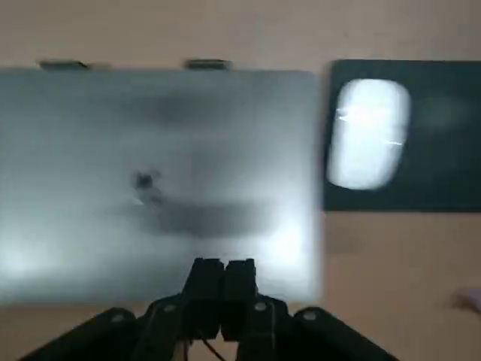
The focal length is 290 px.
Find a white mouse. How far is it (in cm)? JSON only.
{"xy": [368, 134], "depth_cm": 29.5}
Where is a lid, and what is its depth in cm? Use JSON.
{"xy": [151, 181], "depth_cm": 26.3}
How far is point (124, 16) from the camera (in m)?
0.269
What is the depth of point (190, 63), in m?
0.275
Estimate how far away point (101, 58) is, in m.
0.280
